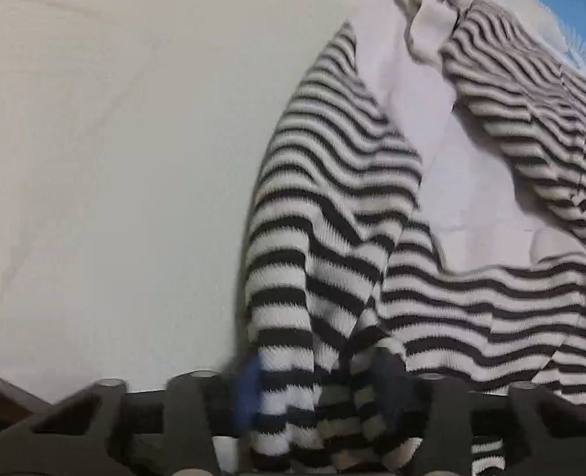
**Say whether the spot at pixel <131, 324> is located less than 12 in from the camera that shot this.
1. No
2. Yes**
2.

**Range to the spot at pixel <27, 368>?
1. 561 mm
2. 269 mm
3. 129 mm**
3.

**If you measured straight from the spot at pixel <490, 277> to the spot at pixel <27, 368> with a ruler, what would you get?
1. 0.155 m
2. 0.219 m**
2.

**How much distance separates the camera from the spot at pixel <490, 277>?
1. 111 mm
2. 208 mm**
2.

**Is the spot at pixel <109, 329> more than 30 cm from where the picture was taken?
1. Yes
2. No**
2.

